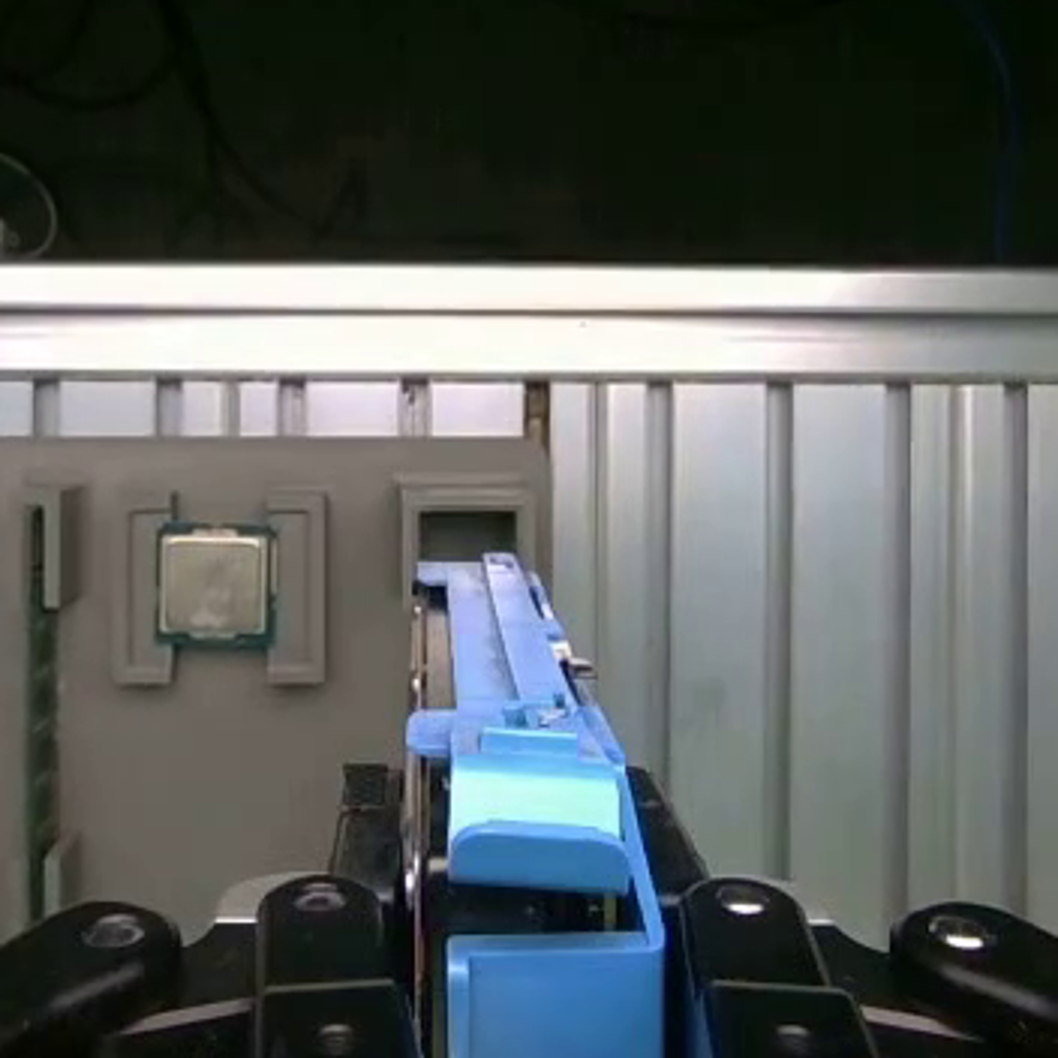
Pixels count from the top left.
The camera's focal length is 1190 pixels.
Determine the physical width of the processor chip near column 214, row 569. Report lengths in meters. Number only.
0.034
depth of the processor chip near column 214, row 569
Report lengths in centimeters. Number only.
36.6
